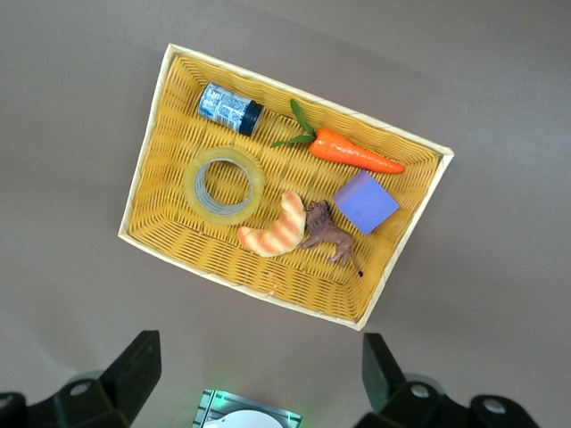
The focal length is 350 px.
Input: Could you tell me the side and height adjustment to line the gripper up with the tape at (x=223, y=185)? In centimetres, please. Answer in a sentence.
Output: Move 8.5 cm left and 6.2 cm up.
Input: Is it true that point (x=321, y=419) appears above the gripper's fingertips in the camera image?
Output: No.
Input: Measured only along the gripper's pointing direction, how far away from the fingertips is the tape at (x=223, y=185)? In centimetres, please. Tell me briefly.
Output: Approximately 37.9 cm.
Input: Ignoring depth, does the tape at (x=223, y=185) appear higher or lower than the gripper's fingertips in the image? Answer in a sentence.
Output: The tape at (x=223, y=185) is higher in the image.
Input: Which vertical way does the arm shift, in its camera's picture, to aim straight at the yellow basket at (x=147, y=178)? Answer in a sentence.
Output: It's up.
